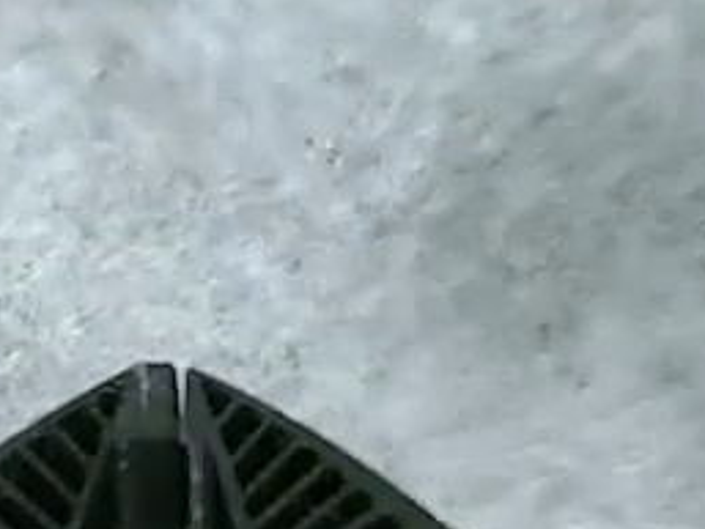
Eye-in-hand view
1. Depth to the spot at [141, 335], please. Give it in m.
0.169 meters from the camera.
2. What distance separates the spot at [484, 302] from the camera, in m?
0.172 meters from the camera.
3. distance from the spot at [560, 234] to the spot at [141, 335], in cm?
They're about 5.8 centimeters apart.
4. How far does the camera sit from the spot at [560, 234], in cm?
Roughly 16.9 centimeters from the viewpoint.
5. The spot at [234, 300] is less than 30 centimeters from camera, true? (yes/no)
yes
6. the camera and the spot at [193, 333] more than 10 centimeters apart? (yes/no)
yes
